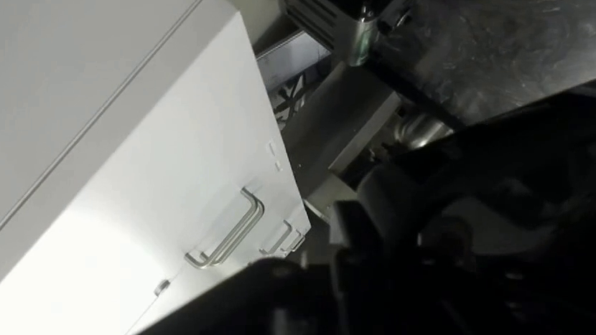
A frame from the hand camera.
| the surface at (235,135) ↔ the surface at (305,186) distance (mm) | 1150 |
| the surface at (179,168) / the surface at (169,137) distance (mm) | 62 |
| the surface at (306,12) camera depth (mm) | 1105 |
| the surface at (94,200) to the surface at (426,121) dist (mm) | 1400 |
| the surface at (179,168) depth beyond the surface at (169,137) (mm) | 59 |
